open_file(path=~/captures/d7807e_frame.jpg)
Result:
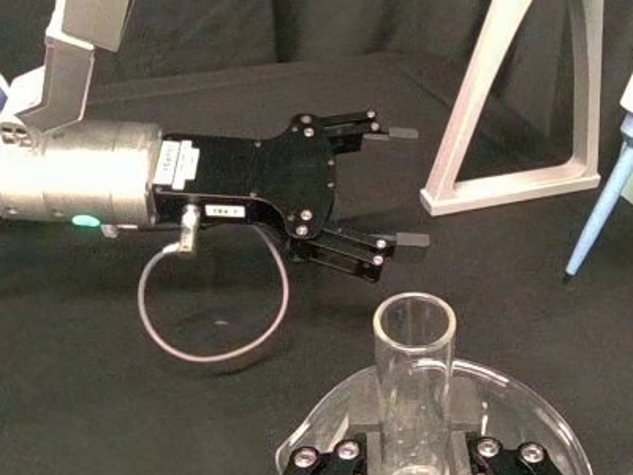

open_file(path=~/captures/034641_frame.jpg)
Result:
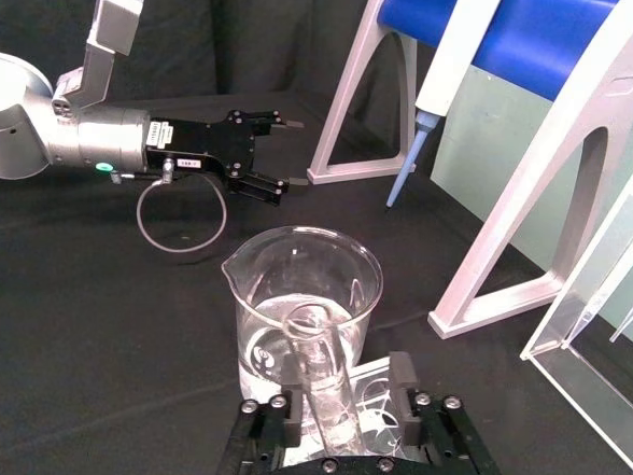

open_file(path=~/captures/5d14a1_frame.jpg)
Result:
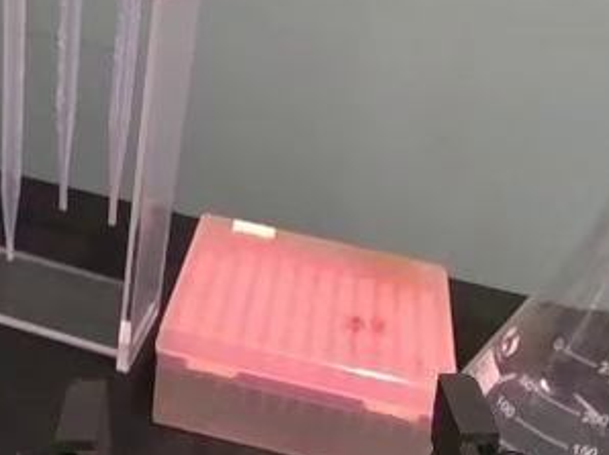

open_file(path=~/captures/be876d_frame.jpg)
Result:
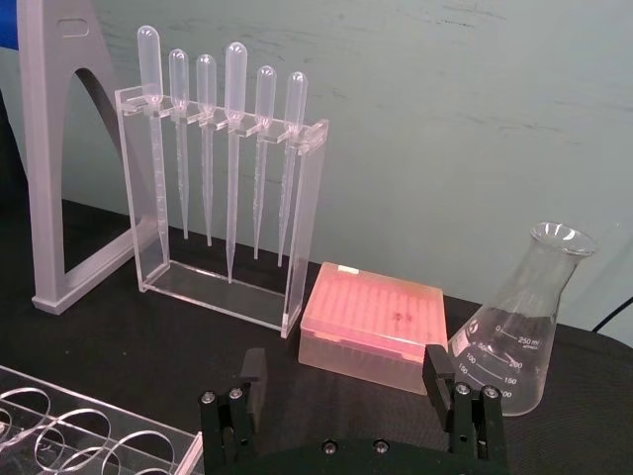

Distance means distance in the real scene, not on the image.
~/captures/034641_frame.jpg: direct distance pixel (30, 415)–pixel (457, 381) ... 320 millimetres
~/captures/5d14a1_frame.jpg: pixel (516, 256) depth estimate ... 804 millimetres
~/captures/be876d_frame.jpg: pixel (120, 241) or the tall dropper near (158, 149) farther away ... Pixel (120, 241)
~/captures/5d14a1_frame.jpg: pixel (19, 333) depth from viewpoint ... 357 millimetres
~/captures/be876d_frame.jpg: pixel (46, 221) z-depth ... 311 millimetres
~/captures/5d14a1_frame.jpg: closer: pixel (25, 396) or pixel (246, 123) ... Pixel (25, 396)
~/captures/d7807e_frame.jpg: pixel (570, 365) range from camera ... 386 millimetres
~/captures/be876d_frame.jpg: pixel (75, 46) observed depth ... 290 millimetres
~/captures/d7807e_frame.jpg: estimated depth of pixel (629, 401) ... 363 millimetres
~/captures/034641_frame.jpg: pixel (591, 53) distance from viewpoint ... 266 millimetres
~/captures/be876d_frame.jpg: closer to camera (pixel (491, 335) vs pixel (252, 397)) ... Pixel (252, 397)
